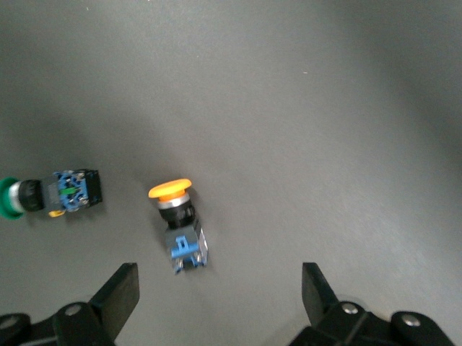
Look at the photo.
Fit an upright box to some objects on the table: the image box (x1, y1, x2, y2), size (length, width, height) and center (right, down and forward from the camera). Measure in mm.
yellow push button switch: [148, 179, 192, 202]; [37, 15, 39]; [-54, 15, 260] mm

